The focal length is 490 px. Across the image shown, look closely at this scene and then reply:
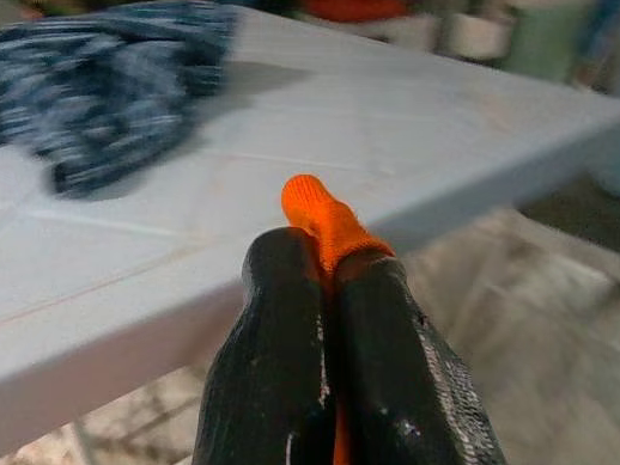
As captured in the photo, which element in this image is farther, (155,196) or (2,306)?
(155,196)

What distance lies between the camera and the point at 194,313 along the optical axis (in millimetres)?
230

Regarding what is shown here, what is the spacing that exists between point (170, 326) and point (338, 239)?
6.23 inches

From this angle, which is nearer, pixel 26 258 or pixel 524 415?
pixel 26 258

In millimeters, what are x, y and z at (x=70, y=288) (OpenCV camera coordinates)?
(-115, 27, 228)

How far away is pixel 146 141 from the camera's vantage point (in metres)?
0.351

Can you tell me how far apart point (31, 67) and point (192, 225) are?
0.765 ft

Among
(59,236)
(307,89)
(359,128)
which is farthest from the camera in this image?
(307,89)

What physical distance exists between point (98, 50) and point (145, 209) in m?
0.201

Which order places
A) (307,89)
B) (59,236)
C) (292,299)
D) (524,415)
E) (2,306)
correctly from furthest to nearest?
(524,415)
(307,89)
(59,236)
(2,306)
(292,299)

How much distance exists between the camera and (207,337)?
0.240 metres

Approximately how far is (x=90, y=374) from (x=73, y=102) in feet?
0.789

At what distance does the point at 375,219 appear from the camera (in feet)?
0.959

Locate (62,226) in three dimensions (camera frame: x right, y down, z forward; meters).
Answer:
(-0.142, -0.003, 0.272)

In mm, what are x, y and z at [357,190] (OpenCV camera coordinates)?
(30, -27, 321)

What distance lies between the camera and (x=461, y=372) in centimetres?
6.5

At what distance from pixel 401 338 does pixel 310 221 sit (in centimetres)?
3.9

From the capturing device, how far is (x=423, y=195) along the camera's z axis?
31.8 cm

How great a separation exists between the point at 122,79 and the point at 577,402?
3.653ft

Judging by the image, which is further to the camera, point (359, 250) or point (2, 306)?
point (2, 306)

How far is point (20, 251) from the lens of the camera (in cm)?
25.2

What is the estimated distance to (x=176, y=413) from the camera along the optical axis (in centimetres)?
101.6

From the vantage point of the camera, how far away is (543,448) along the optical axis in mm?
980
